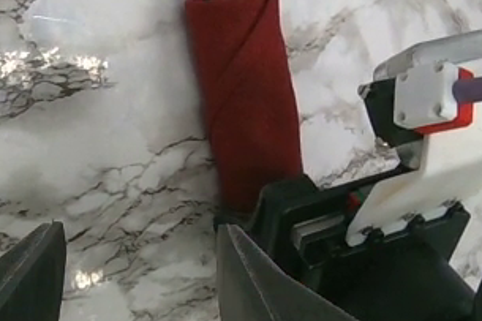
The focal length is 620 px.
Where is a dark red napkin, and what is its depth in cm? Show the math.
Location: (233, 16)
Edges: (204, 98), (292, 83)
Size in pixels = sqrt((292 - 204)^2 + (98 - 83)^2) = 89 px
Physical size ≈ 4.8 cm
Distance = focal length * physical size / size in pixels = 620 * 4.8 / 89 = 33.4 cm
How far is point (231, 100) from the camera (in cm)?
32.1
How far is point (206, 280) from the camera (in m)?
0.36
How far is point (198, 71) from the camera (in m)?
0.34
